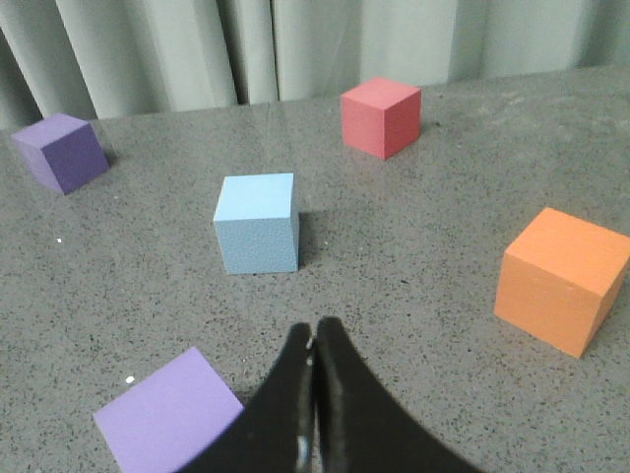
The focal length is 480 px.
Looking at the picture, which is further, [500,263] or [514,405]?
[500,263]

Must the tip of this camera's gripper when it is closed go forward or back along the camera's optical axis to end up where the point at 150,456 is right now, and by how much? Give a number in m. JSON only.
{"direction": "forward", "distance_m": 0.115}

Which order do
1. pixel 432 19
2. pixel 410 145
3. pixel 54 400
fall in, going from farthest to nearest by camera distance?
pixel 432 19 → pixel 410 145 → pixel 54 400

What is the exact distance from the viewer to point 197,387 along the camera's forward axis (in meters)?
0.257

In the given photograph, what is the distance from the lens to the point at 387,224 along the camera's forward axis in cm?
43.9

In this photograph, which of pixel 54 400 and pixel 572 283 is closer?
pixel 572 283

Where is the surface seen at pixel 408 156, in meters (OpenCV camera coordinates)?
(0.104, -0.075, 0.524)

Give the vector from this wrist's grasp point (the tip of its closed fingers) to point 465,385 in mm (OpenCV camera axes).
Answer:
(94, 70, 193)

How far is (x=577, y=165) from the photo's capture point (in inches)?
18.90

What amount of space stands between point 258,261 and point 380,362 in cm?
13.0

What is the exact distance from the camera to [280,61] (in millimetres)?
642

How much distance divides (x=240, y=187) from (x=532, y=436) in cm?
27.0

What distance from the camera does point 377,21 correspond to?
0.644 m

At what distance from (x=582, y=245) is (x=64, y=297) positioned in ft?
1.283

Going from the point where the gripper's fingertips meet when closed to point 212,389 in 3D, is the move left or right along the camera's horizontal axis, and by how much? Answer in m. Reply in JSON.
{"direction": "left", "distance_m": 0.055}

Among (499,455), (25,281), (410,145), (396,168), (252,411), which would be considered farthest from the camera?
(410,145)

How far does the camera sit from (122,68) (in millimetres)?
653

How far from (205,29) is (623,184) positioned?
1.618 feet

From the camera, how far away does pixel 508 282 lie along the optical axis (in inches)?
12.70

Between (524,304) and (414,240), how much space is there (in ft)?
0.380

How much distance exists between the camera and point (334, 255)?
16.32 inches

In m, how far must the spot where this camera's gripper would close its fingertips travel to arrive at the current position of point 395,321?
0.247

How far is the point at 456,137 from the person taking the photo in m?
0.544

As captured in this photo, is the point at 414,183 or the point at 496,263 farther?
the point at 414,183

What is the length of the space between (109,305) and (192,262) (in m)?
0.074

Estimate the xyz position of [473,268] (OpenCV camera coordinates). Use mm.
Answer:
(129, 34, 386)

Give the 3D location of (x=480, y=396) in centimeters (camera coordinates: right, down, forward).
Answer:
(10.4, 10.6, 30.2)
